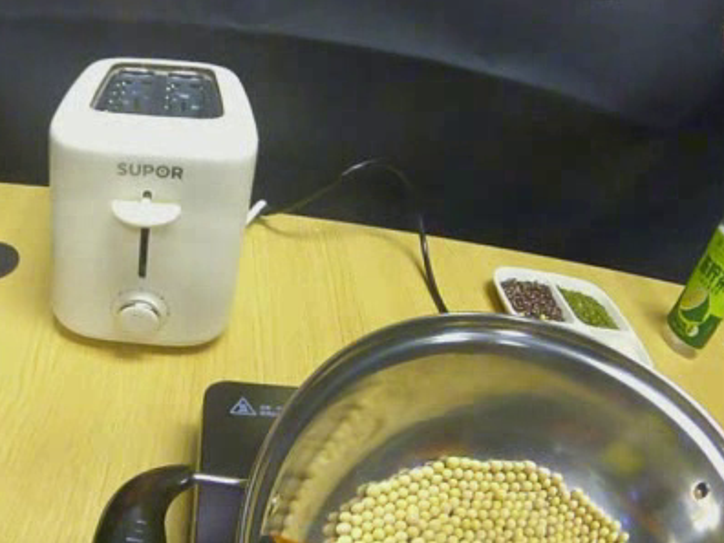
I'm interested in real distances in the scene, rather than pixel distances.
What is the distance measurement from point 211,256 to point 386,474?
16.7 cm

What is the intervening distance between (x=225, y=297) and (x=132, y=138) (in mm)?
126

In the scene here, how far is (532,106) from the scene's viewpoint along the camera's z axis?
66.2 cm

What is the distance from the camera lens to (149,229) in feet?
0.963

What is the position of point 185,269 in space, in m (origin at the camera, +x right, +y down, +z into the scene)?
(-0.099, -0.001, 0.319)

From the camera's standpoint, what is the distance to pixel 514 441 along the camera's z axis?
276mm

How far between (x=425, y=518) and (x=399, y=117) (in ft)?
1.628

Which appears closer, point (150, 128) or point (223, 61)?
point (150, 128)

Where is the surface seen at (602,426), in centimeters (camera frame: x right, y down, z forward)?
(13.2, 8.2, 27.8)

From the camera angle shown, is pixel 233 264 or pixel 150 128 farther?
pixel 233 264

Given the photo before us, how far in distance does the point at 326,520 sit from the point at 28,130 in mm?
514

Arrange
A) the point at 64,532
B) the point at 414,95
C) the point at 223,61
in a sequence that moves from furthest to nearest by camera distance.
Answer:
the point at 414,95 → the point at 223,61 → the point at 64,532

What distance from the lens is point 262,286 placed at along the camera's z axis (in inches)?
17.74

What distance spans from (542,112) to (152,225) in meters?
0.544

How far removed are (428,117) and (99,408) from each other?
49.5 centimetres

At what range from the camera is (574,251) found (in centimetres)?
80.9

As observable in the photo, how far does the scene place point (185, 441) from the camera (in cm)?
29.4

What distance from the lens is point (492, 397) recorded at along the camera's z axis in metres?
0.270

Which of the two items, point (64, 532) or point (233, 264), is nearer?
point (64, 532)

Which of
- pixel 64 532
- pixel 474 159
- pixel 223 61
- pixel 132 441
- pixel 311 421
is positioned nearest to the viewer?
pixel 311 421

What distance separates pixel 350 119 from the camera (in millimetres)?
611

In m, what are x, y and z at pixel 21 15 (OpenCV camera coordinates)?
(-0.295, -0.292, 0.443)

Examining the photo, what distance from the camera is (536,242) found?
0.776 meters
